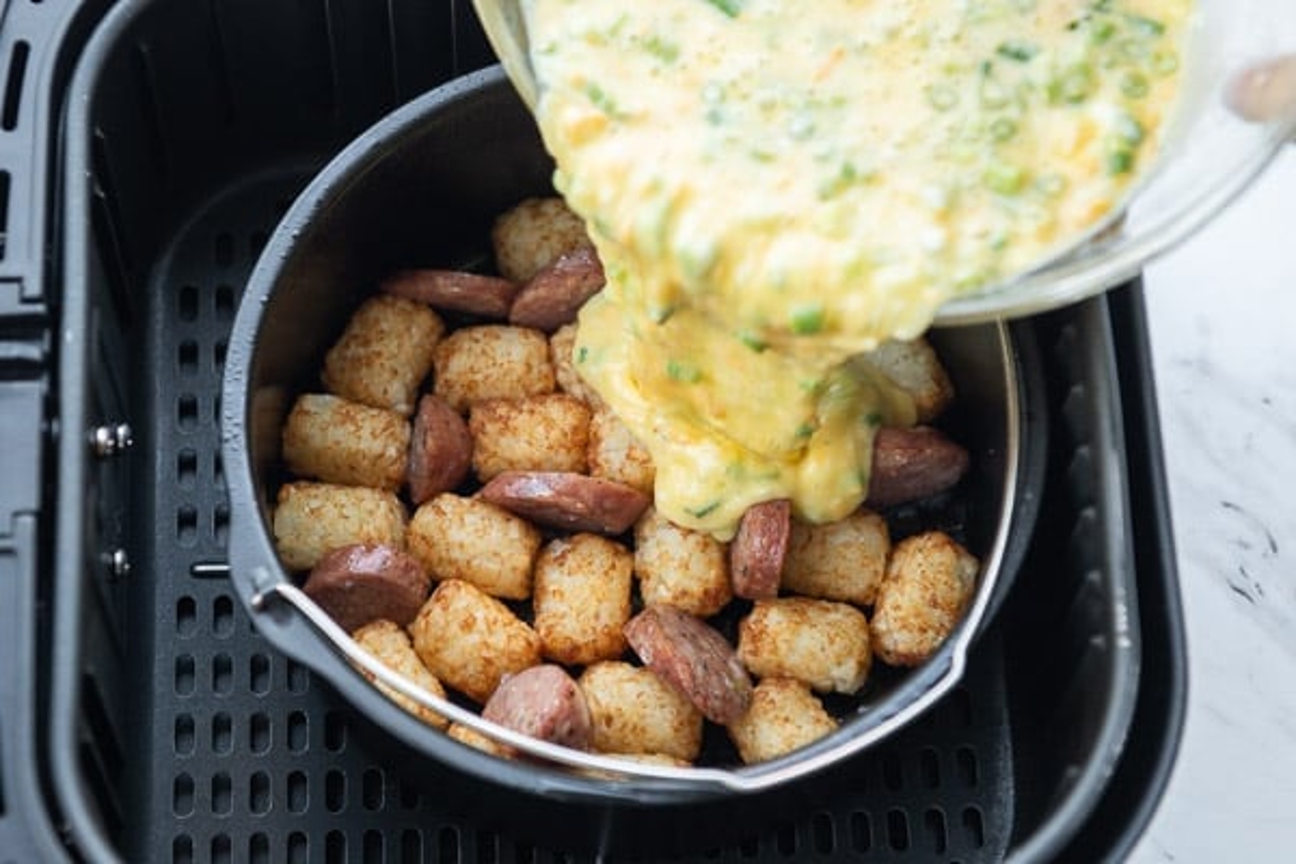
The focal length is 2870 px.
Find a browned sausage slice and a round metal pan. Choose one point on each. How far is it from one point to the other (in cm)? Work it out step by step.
Browned sausage slice: pixel (567, 500), depth ≈ 61.1 cm
Round metal pan: pixel (450, 223), depth ≈ 65.7 cm
Offset in the image plane ≈ 6.8 cm
Depth offset = 65.7 - 61.1 = 4.6 cm
Straight-line distance = √(offset in the image plane² + depth offset²) = √(6.8² + 4.6²) = 8.2 cm
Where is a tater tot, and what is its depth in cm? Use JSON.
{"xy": [921, 597], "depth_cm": 61.1}
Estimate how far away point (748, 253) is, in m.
0.523
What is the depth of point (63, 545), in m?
0.569
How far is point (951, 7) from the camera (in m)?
0.550
